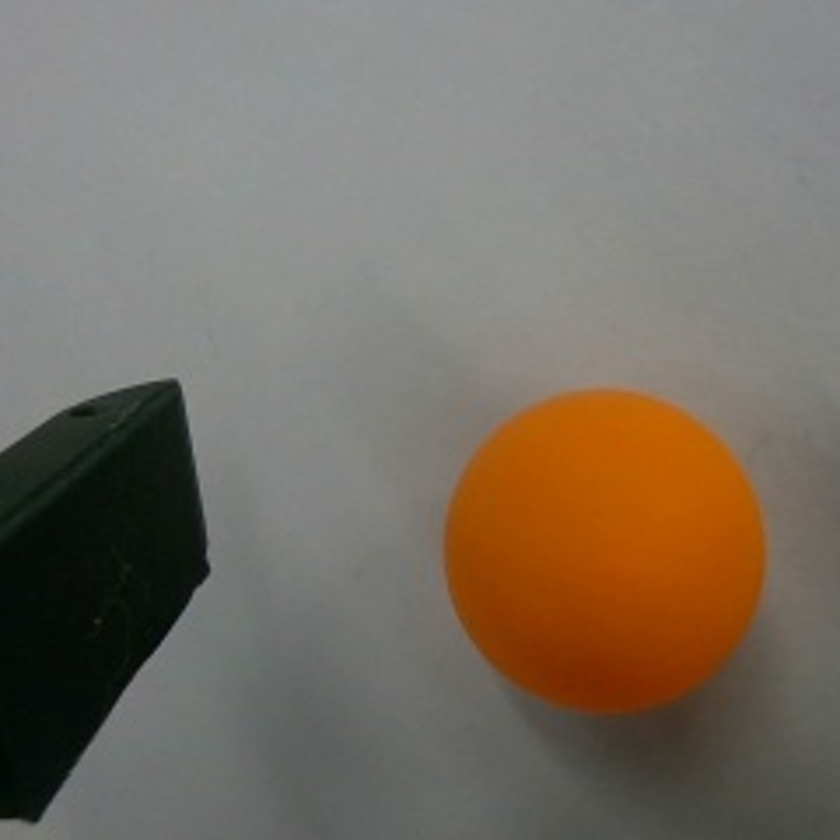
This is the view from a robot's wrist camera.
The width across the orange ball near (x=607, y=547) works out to 1.5 inches.
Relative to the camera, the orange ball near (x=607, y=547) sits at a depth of 3.5 inches.
